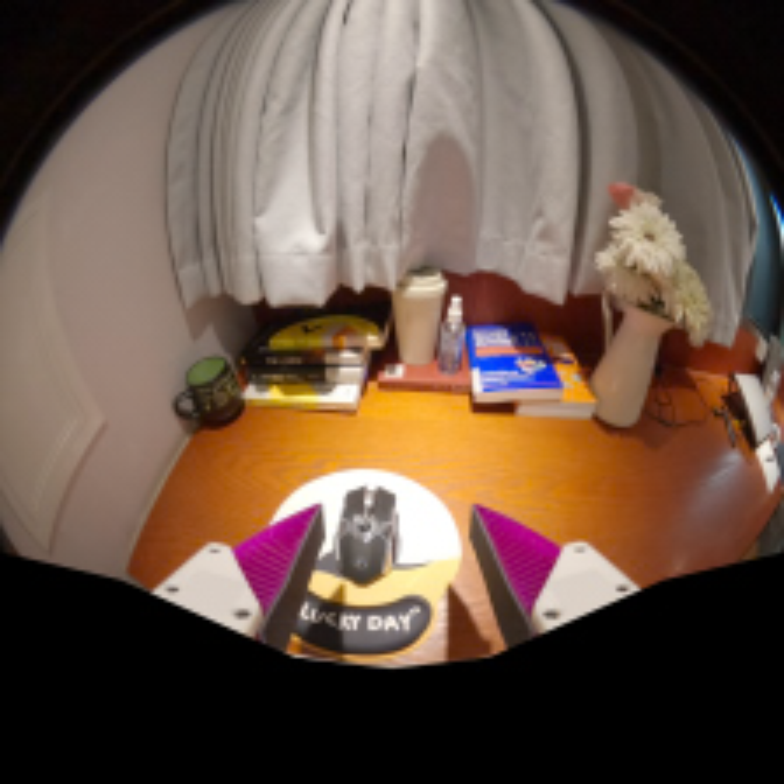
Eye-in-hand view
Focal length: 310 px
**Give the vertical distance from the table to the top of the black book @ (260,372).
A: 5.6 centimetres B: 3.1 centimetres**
A

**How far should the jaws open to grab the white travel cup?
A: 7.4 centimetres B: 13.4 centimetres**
A

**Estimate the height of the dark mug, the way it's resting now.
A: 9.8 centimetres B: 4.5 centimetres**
A

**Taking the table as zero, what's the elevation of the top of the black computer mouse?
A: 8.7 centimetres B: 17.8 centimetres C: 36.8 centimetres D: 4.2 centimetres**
D

